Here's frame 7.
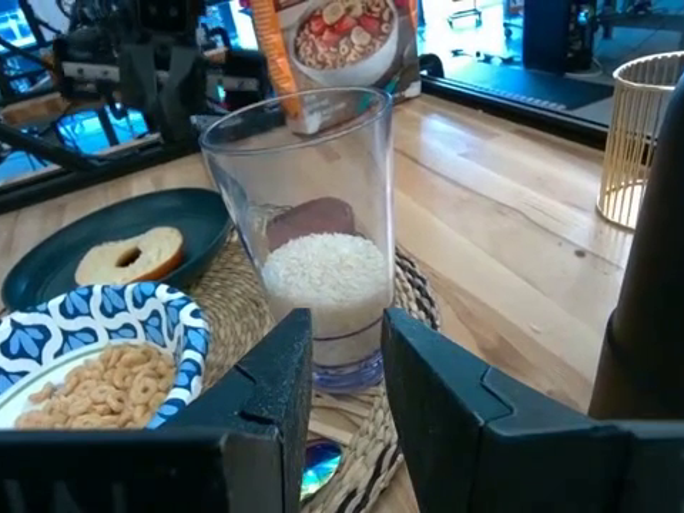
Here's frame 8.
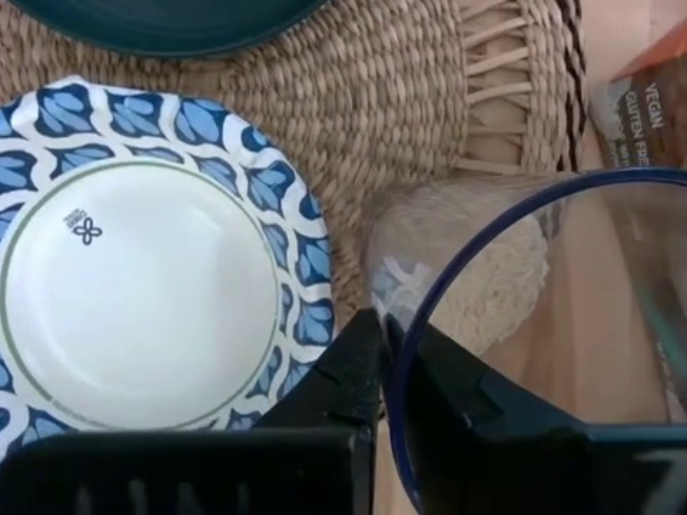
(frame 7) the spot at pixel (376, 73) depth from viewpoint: 646 millimetres
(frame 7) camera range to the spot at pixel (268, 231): 210 millimetres
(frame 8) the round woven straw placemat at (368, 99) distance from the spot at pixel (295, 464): 216 millimetres
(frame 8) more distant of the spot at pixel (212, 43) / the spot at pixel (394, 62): the spot at pixel (394, 62)
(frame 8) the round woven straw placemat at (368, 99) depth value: 229 millimetres
